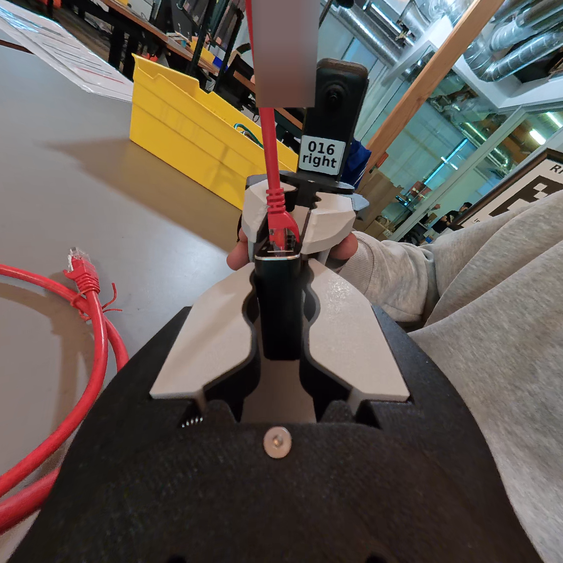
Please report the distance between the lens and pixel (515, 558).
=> Approximately 3.9cm.
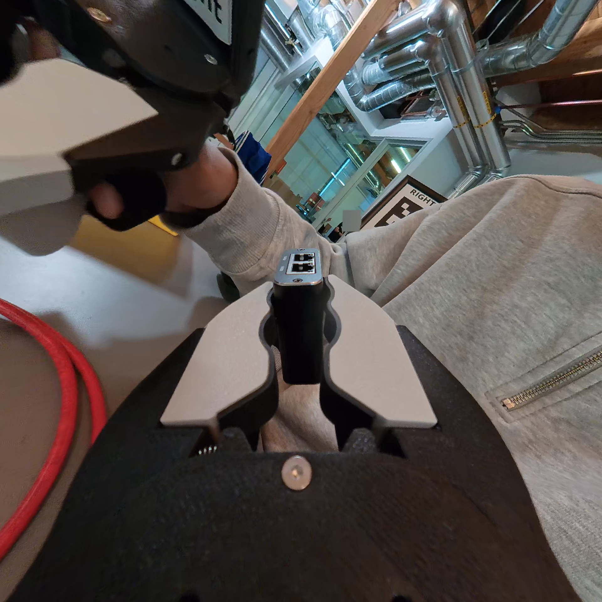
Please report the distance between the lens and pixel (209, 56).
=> Approximately 11.8cm.
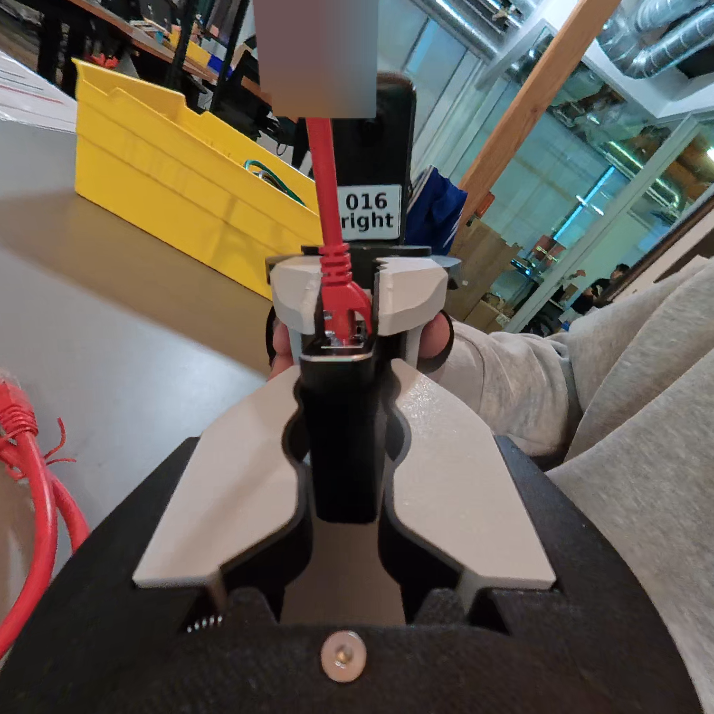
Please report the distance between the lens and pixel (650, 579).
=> Approximately 19.7cm.
